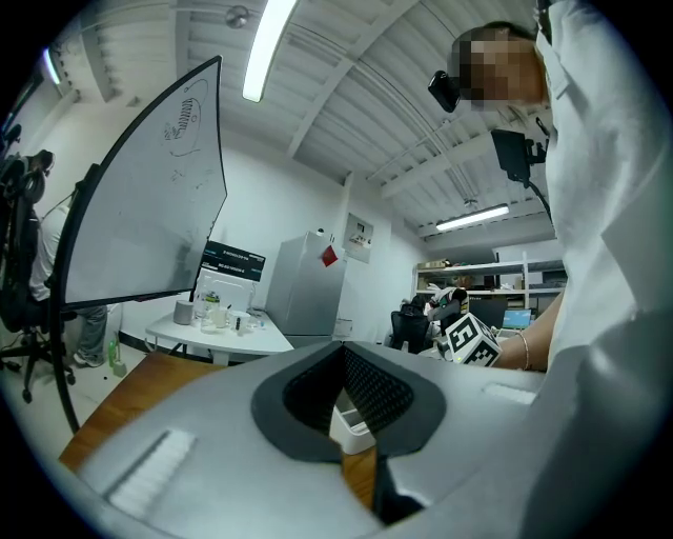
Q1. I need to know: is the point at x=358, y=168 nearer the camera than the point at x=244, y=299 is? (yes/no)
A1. No.

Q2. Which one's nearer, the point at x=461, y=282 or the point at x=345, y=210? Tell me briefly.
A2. It's the point at x=345, y=210.

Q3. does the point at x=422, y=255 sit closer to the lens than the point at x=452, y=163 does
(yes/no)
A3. No.

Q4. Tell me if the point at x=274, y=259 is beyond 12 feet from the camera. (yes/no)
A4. No.

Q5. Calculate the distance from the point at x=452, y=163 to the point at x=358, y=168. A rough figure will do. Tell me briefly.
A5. approx 4 feet

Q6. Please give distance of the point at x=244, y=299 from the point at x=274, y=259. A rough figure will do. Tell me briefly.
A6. It comes to 3 feet.

